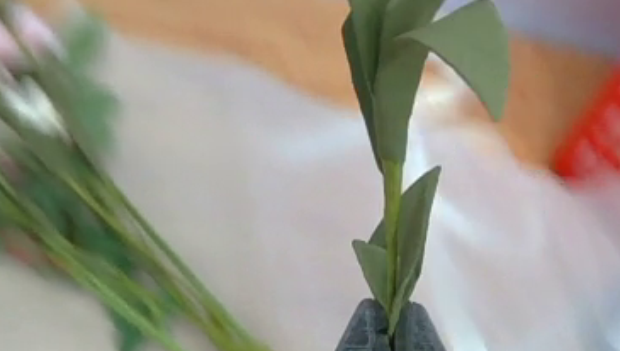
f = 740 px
> Estimate, in the real 3D scene, the distance from the spot at pixel (515, 277) to the spot at pixel (525, 85). Use a full sentence.
Measured point to point, the spot at pixel (515, 277) and the spot at pixel (525, 85) are 23.3 cm apart.
> Estimate, in the real 3D scene, the distance from the spot at pixel (318, 346) to the spot at pixel (141, 180). Use a full sentence.
Measured point to point, the spot at pixel (318, 346) and the spot at pixel (141, 180) are 16.9 cm apart.
> Estimate, in the real 3D scene, the distance from the spot at pixel (591, 2) to the spot at pixel (549, 146). Use a full sentence.
Measured point to point, the spot at pixel (591, 2) and the spot at pixel (549, 146) are 19.6 cm apart.
> How far does the spot at pixel (141, 180) lie from the point of view of this shot? Use a full sentence.
From the viewpoint of this photo, the spot at pixel (141, 180) is 52.8 cm away.
> Camera distance of the spot at pixel (525, 85)? Use a full sentence.
Measured from the camera, the spot at pixel (525, 85) is 72.4 cm away.
> Looking at this photo, what's the depth of the spot at pixel (318, 346)? Use a full sentence.
In camera coordinates, the spot at pixel (318, 346) has a depth of 49.6 cm.
> How much depth separates the spot at pixel (337, 107) from the spot at pixel (591, 2)? Use a full sentence.
How much farther the spot at pixel (591, 2) is than the spot at pixel (337, 107) from the camera: 14.7 cm.
> What's the camera's distance to the spot at pixel (515, 277)? Use a full sentence.
The camera sees the spot at pixel (515, 277) at a depth of 57.6 cm.
